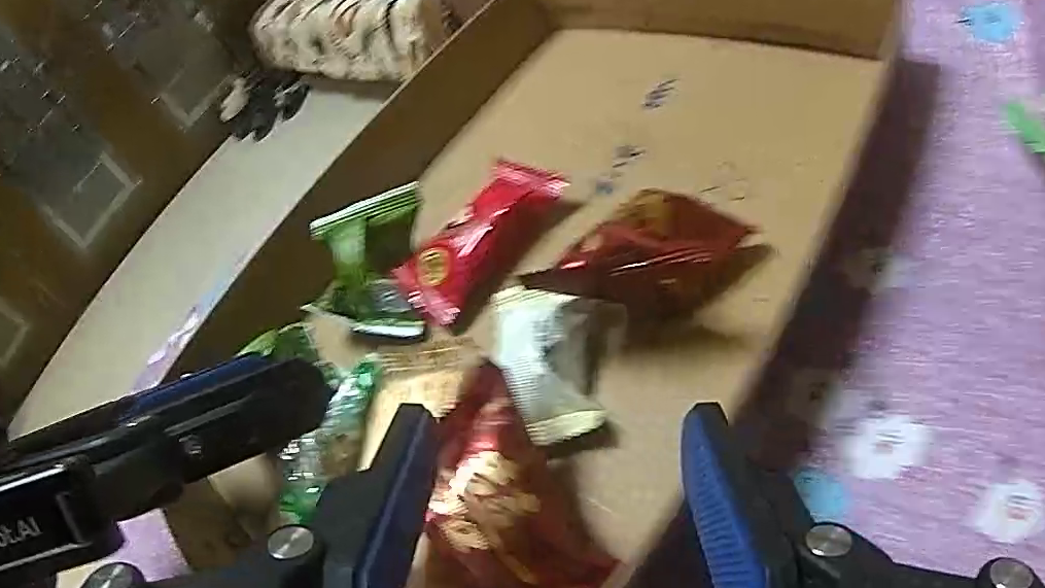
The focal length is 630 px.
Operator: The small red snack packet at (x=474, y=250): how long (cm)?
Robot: 6.9 centimetres
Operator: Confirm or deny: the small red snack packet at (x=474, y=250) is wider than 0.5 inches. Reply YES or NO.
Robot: YES
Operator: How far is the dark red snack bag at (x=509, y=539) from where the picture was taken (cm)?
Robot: 14.0 centimetres
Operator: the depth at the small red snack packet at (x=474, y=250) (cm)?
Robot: 22.5 centimetres
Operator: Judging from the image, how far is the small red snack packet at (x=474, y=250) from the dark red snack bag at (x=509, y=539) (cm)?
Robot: 11.1 centimetres
